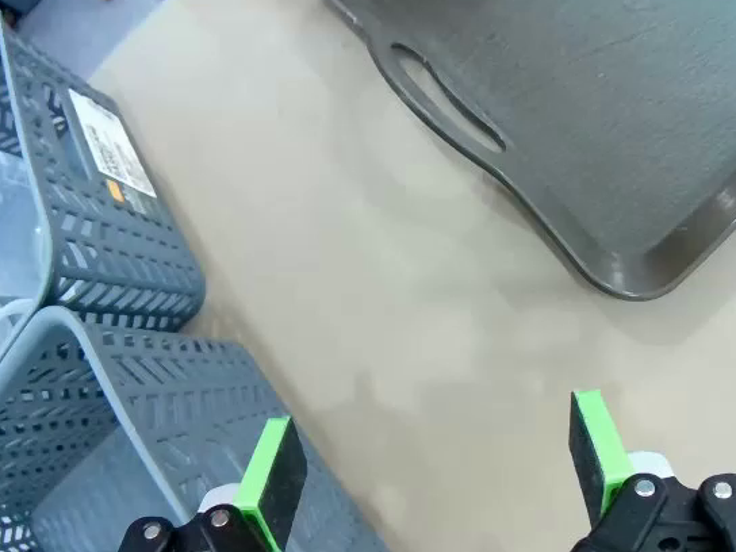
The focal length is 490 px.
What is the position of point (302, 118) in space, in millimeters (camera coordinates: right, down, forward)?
(-39, -93, 280)

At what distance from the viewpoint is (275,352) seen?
0.270 meters

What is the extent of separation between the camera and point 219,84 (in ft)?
0.986

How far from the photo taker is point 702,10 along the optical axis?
0.698 ft

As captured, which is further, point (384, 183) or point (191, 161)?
point (191, 161)

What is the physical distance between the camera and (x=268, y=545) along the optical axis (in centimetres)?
9.9

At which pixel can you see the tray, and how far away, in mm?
[628,71], 225 mm

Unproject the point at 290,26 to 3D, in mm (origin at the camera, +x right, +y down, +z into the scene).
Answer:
(-52, -163, 290)

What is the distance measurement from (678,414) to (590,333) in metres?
0.065

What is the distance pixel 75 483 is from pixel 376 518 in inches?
8.99

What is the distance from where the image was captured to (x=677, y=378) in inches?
8.24

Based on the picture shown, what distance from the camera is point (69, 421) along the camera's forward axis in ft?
0.768

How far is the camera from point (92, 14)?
5.537 ft

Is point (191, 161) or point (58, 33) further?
point (58, 33)

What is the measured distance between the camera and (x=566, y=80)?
0.769ft

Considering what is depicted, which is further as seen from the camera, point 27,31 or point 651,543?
point 27,31

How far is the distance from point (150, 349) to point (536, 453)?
0.188 meters

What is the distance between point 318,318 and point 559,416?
136mm
